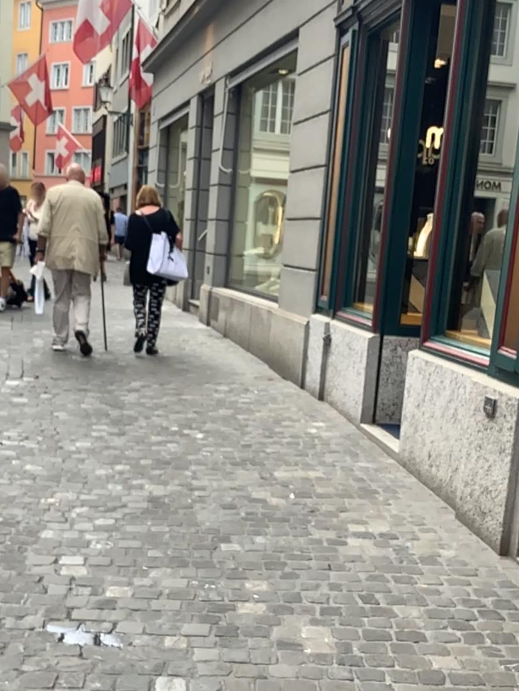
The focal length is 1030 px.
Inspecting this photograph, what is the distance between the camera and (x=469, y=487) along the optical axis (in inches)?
182

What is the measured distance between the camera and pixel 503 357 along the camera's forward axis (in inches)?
172

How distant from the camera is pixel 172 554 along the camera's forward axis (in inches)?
154

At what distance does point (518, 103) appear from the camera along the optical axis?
4.44 meters

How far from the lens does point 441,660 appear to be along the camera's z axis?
10.2 ft

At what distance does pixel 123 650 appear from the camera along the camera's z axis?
9.96ft

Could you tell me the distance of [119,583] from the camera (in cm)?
358

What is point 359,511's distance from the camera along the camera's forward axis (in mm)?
4635
